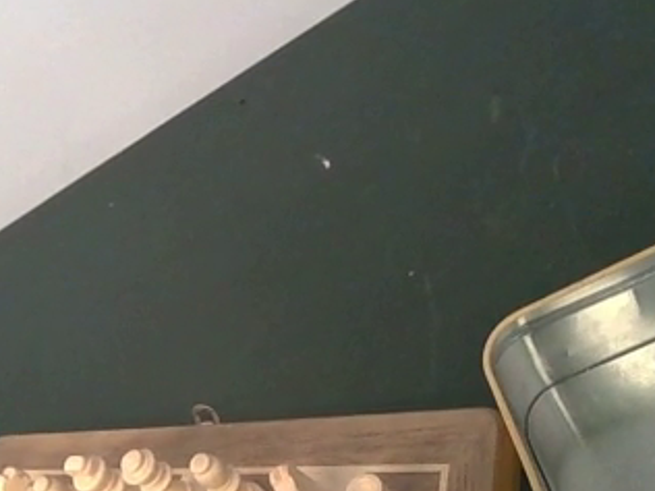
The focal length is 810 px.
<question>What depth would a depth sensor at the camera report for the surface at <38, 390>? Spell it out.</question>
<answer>Four hundred eighty-five millimetres</answer>
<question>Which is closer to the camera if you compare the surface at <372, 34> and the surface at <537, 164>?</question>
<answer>The surface at <537, 164></answer>
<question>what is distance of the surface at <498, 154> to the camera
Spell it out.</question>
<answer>Four hundred twenty-nine millimetres</answer>
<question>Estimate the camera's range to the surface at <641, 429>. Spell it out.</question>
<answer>Three hundred seven millimetres</answer>
